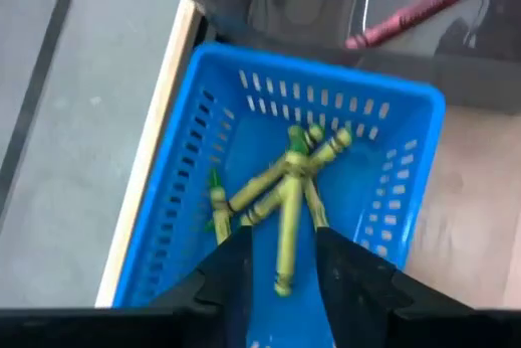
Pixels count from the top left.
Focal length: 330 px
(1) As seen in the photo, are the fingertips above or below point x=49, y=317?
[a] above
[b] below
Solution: a
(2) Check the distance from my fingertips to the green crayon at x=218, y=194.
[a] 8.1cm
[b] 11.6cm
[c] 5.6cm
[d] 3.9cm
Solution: a
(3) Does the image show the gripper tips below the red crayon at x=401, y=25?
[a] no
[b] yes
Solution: b
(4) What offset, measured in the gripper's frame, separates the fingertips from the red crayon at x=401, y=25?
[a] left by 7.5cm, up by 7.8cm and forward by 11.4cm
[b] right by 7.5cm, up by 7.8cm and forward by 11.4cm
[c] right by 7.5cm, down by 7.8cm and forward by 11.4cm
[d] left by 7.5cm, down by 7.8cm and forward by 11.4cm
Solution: b
